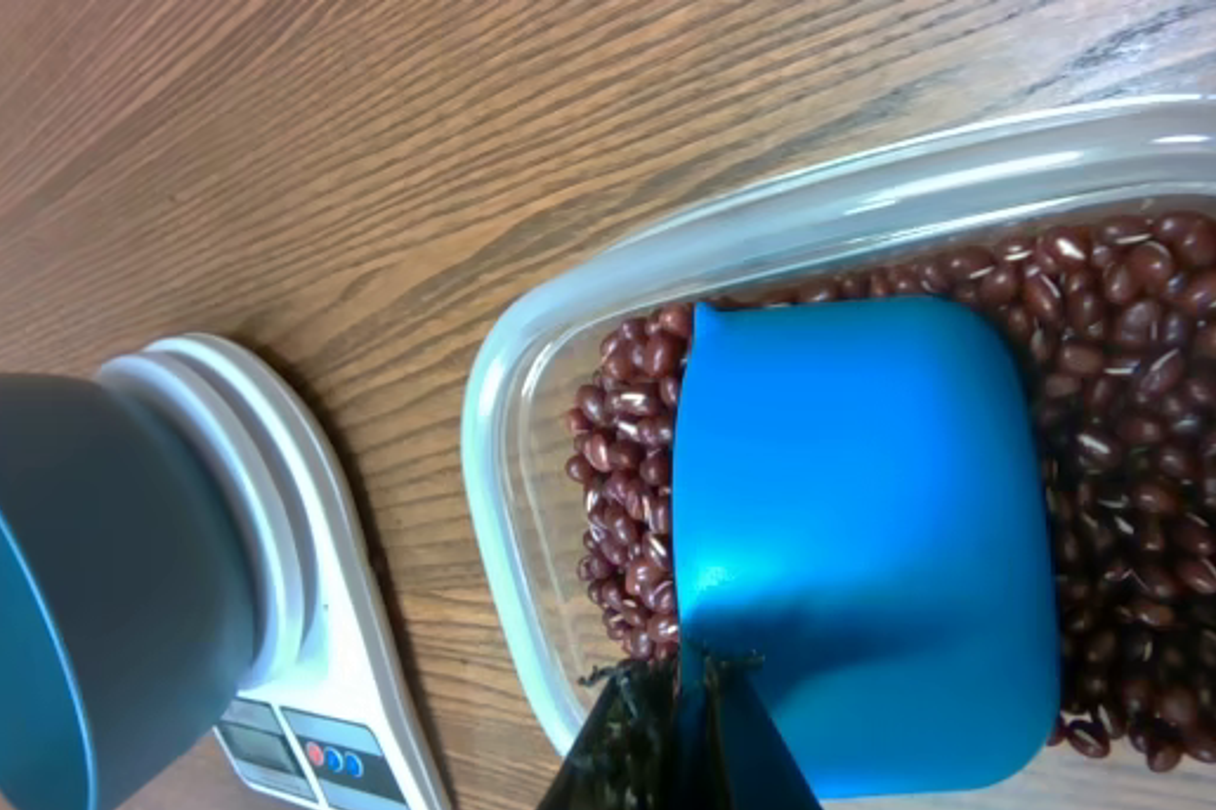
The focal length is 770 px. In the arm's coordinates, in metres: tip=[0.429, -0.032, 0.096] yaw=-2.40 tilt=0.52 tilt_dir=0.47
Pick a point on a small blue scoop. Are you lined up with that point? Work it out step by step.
Small blue scoop: pixel (865, 570)
Going straight down, the gripper lands at: (755, 638)
Offset right in the image: about 0.012 m
Offset up in the image: about 0.009 m
Image right, in the arm's axes = (cos(yaw), sin(yaw)) = (cos(-2.40), sin(-2.40)) = (-0.737, -0.675)
Image up, in the arm's axes = (-sin(yaw), cos(yaw)) = (0.675, -0.737)
Move = offset right * image right + offset up * image up = 0.012 * (-0.737, -0.675) + 0.009 * (0.675, -0.737) = (-0.003, -0.015) m
Target = tip + move = (0.429, -0.032) + (-0.003, -0.015) = (0.426, -0.047) m
Length of the move = sqrt((-0.003)^2 + (-0.015)^2) = 0.015 m
Lined up (within 0.02 m)? 0.015 < 0.02, so yes
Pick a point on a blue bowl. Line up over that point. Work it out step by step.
Blue bowl: pixel (100, 567)
Going straight down, the gripper lands at: (755, 638)
Offset right in the image: about -0.210 m
Offset up in the image: about -0.046 m (as if seen from straight overhead; perspective puts the point's pixel above the landing spot)
Image right, in the arm's axes = (cos(yaw), sin(yaw)) = (cos(-2.40), sin(-2.40)) = (-0.737, -0.675)
Image up, in the arm's axes = (-sin(yaw), cos(yaw)) = (0.675, -0.737)
Move = offset right * image right + offset up * image up = -0.210 * (-0.737, -0.675) + (-0.046) * (0.675, -0.737) = (0.124, 0.176) m
Target = tip + move = (0.429, -0.032) + (0.124, 0.176) = (0.553, 0.144) m
Length of the move = sqrt(0.124^2 + 0.176^2) = 0.215 m
Already lined up (within 0.02 m)? 0.215 >= 0.02, so no
